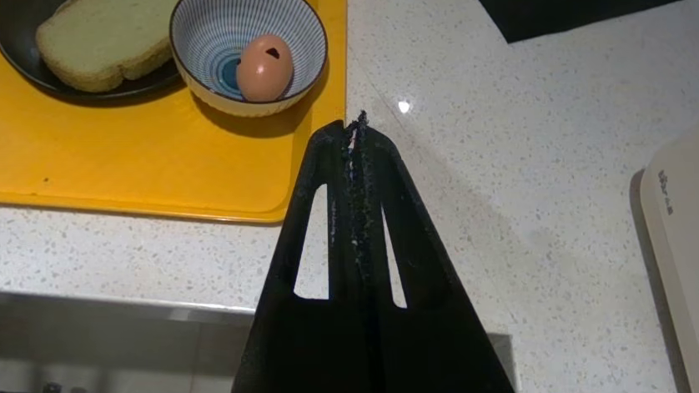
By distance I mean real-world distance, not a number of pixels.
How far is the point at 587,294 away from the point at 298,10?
0.922ft

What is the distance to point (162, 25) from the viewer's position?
0.396 metres

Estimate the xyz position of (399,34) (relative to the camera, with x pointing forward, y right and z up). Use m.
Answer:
(0.463, 0.041, 0.140)

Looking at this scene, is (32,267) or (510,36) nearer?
(32,267)

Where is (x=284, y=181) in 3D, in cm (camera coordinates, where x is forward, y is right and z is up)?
(37.9, -4.8, 1.1)

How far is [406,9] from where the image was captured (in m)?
0.479

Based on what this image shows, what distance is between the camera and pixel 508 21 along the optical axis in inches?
19.33

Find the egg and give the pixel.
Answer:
(265, 67)

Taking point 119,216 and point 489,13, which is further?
point 489,13

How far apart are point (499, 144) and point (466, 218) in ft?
0.236

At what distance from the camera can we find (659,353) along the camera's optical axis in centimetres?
37.0

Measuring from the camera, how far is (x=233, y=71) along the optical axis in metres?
0.390

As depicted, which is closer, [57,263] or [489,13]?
[57,263]

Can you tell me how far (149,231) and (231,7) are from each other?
0.566ft

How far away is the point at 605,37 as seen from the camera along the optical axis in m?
0.502

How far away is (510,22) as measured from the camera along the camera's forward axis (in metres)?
0.491

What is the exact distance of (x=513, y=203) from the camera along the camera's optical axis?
400 millimetres

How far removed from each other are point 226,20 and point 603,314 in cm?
33.0
